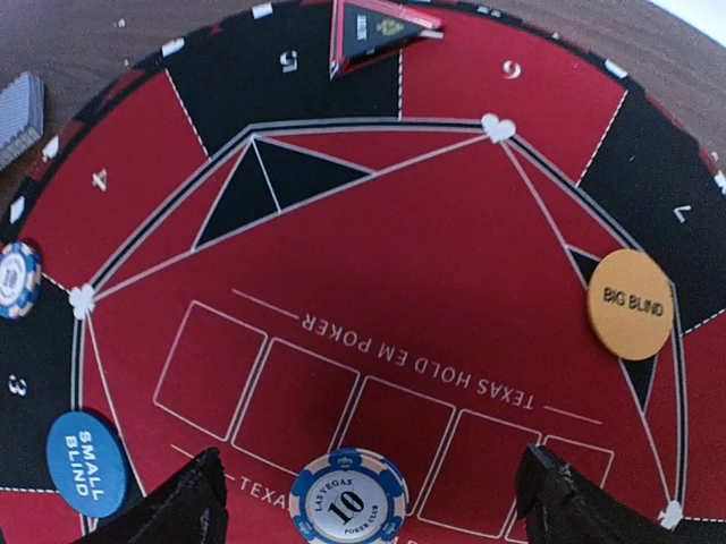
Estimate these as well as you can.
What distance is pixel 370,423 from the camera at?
roughly 13.1 cm
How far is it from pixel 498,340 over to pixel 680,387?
roughly 9.8 cm
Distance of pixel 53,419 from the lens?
roughly 12.7 cm
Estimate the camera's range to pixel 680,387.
roughly 13.1 cm
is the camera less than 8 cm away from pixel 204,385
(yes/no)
no
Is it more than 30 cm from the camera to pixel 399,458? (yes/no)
no
